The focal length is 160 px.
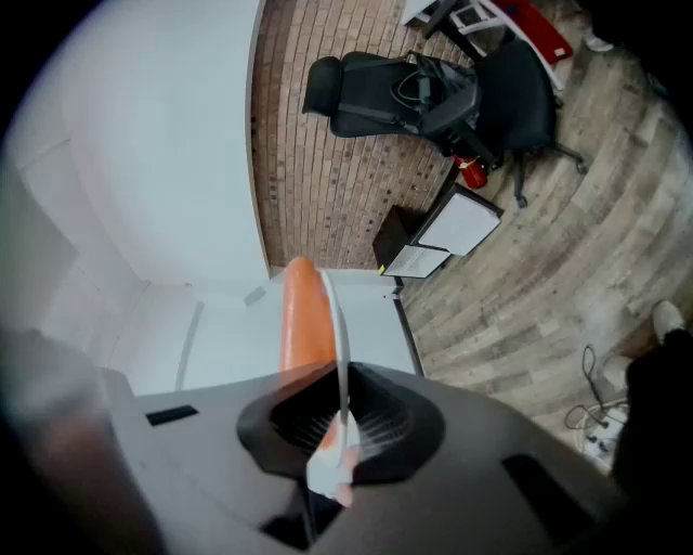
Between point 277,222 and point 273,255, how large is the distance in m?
0.361

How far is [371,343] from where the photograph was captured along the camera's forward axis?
146.2 cm

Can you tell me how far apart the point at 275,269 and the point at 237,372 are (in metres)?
0.986

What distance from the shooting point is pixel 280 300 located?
153.0 centimetres

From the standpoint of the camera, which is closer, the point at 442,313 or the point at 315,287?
the point at 315,287

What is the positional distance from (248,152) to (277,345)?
1392 millimetres

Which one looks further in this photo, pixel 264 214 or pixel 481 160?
pixel 264 214

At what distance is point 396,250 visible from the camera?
3.391 feet

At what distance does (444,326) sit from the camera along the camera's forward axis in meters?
1.174

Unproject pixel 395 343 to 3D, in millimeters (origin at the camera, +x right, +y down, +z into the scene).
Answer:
(472, 634, 1508)

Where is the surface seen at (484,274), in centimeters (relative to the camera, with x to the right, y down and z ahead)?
(86.7, -2.3, 86.0)

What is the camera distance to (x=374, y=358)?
1377mm

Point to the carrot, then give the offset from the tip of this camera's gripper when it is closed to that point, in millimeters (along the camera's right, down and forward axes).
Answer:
[301, 321], offset (-26, -22, 7)

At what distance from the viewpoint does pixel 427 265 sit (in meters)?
1.239

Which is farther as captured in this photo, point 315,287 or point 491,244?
point 491,244

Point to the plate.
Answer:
[338, 336]

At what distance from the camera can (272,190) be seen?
39.16 inches

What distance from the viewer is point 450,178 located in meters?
1.017

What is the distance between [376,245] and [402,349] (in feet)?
3.345
